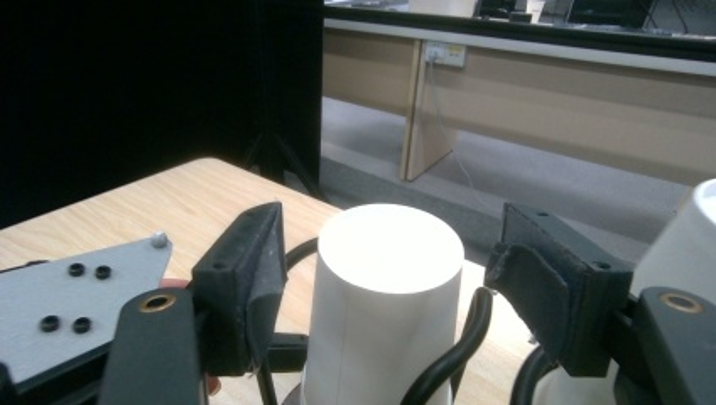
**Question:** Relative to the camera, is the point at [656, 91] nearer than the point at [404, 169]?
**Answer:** yes

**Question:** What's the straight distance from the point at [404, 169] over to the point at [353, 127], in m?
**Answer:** 0.703 meters

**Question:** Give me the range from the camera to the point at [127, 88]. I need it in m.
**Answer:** 1.082 meters

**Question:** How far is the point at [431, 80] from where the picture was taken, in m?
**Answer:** 1.606 meters

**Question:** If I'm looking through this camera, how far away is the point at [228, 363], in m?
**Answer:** 0.071 meters

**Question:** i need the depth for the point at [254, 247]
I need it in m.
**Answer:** 0.077 meters

